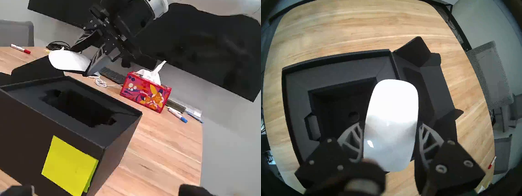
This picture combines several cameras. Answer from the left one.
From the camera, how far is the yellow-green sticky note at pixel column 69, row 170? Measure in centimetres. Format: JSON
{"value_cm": 35.4}

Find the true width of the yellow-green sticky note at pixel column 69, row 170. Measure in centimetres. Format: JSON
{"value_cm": 8.3}

